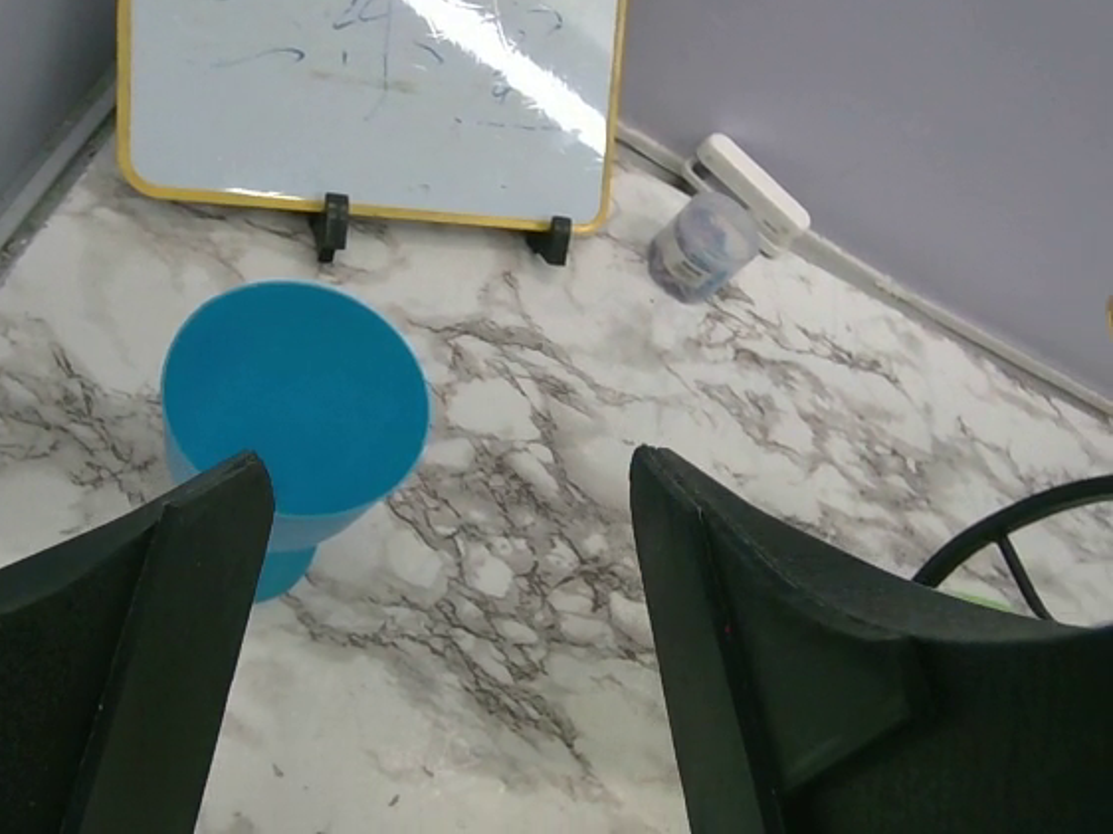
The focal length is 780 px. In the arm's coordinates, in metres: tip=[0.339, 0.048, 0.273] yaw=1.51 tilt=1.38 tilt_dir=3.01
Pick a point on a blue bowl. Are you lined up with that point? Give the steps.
Blue bowl: at (288, 373)
Where the gripper would land if lowered straight down: (259, 653)
Gap right in the picture ≈ -0.017 m (as if seen from straight overhead; perspective puts the point's pixel right of the landing spot)
Gap up in the picture ≈ 0.084 m
Picture right, in the arm's axes = (cos(yaw), sin(yaw)) = (cos(1.51), sin(1.51)) = (0.061, 0.998)
Picture up, in the arm's axes = (-sin(yaw), cos(yaw)) = (-0.998, 0.061)
Move = gap right × picture right + gap up × picture up = -0.017 × (0.061, 0.998) + 0.084 × (-0.998, 0.061) = (-0.085, -0.012) m
New position = tip + move = (0.339, 0.048) + (-0.085, -0.012) = (0.254, 0.036) m
Length of the move = √((-0.085)² + (-0.012)²) = 0.086 m
Lined up (within 0.02 m)? 0.086 ≥ 0.02, so no
